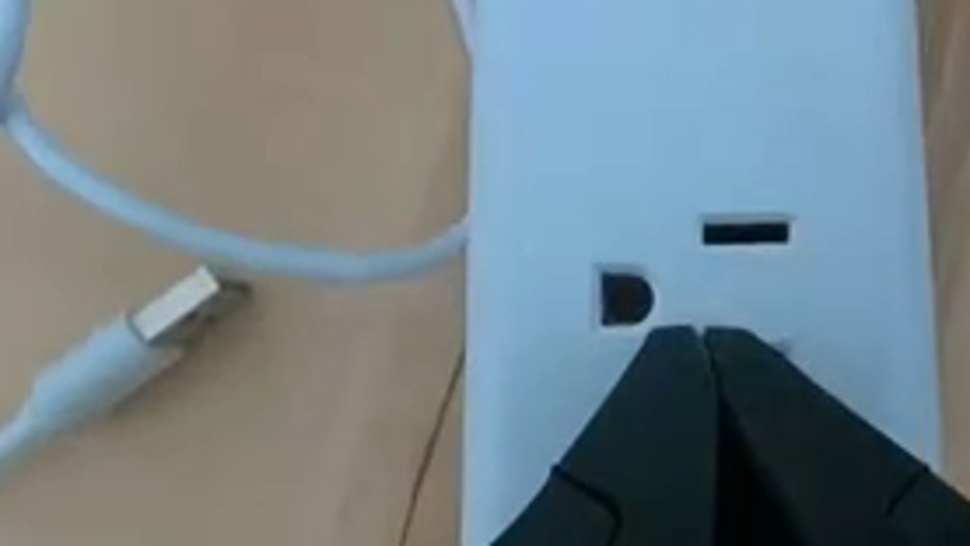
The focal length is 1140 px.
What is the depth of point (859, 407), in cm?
10.7
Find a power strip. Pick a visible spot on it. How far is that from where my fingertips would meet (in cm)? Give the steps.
Where the fingertips would meet: pixel (703, 386), depth ≈ 11.0 cm
Power strip: pixel (695, 78), depth ≈ 11.6 cm
Forward = object depth - fingertip depth = 11.6 - 11.0 = 0.6 cm
Right of the fingertips ≈ 0.0 cm
Down from the fingertips ≈ -3.0 cm
Distance = sqrt(forward^2 + right^2 + down^2) = sqrt(0.6^2 + 0.0^2 + (-3.0)^2) = 3.1 cm
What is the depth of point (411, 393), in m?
0.144
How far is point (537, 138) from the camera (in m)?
0.117
